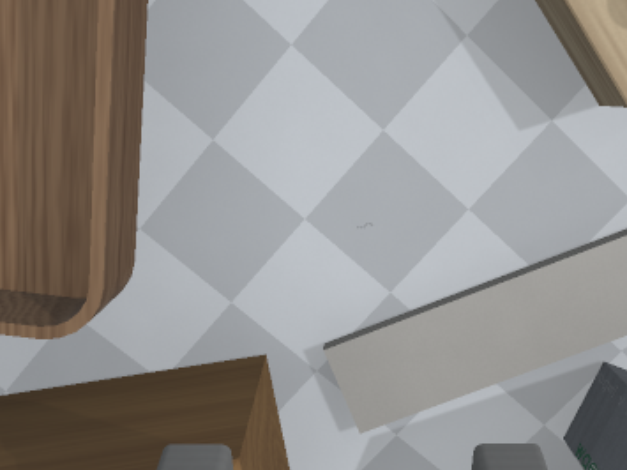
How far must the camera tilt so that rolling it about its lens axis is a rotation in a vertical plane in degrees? 78°.
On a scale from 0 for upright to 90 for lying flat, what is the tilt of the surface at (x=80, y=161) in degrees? 90°.
